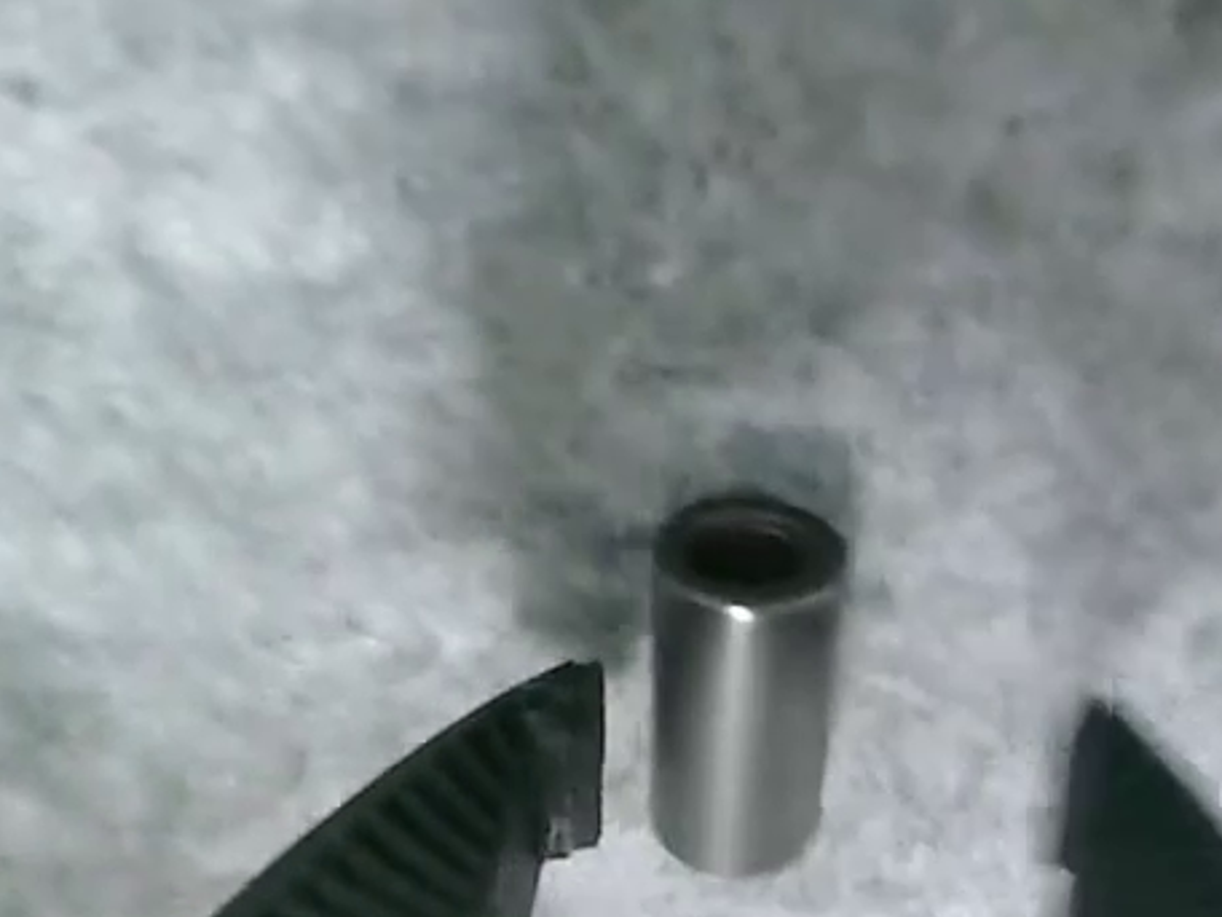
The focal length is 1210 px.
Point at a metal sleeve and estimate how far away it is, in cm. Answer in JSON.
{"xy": [743, 671], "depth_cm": 10.8}
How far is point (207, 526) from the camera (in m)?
0.12
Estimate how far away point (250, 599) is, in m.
0.12
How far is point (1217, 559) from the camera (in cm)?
12.3
